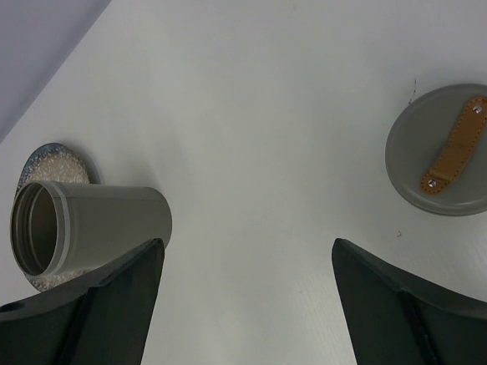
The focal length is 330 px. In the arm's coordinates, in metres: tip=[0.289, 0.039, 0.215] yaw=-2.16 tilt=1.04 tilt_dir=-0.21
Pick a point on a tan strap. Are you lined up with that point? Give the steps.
Tan strap: pixel (459, 148)
Going straight down, the gripper lands at: (361, 233)
Offset right in the picture ≈ 0.085 m
Offset up in the picture ≈ 0.067 m
Picture right, in the arm's axes = (cos(yaw), sin(yaw)) = (cos(-2.16), sin(-2.16)) = (-0.556, -0.831)
Picture up, in the arm's axes = (-sin(yaw), cos(yaw)) = (0.831, -0.556)
Move = offset right * picture right + offset up * picture up = 0.085 * (-0.556, -0.831) + 0.067 * (0.831, -0.556) = (0.008, -0.108) m
Goal = tip + move = (0.289, 0.039) + (0.008, -0.108) = (0.297, -0.069) m
Length of the move = sqrt(0.008^2 + (-0.108)^2) = 0.108 m
Lined up (within 0.02 m)? 0.108 >= 0.02, so no
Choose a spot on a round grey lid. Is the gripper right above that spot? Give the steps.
Round grey lid: pixel (423, 129)
Going straight down, the gripper lands at: (361, 233)
Offset right in the picture ≈ 0.060 m
Offset up in the picture ≈ 0.088 m
Picture right, in the arm's axes = (cos(yaw), sin(yaw)) = (cos(-2.16), sin(-2.16)) = (-0.556, -0.831)
Picture up, in the arm's axes = (-sin(yaw), cos(yaw)) = (0.831, -0.556)
Move = offset right * picture right + offset up * picture up = 0.060 * (-0.556, -0.831) + 0.088 * (0.831, -0.556) = (0.040, -0.099) m
Goal = tip + move = (0.289, 0.039) + (0.040, -0.099) = (0.329, -0.060) m
Length of the move = sqrt(0.040^2 + (-0.099)^2) = 0.107 m
Lined up (within 0.02 m)? 0.107 >= 0.02, so no
